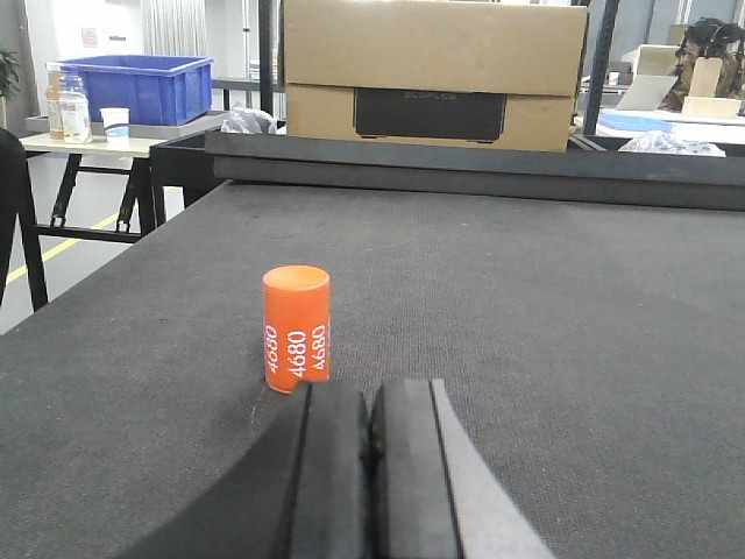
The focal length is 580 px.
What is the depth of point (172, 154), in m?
1.33
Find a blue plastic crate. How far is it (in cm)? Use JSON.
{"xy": [140, 87], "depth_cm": 148.3}
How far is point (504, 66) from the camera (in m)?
0.89
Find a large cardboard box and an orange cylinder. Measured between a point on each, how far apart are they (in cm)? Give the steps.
Large cardboard box: pixel (434, 70), depth ≈ 88.9 cm
Orange cylinder: pixel (295, 327), depth ≈ 37.4 cm
Offset across the image ≈ 36.9 cm
Depth offset = 88.9 - 37.4 = 51.5 cm
Distance = √(offset across the image² + depth offset²) = √(36.9² + 51.5²) = 63.4 cm
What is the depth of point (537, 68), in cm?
88.7
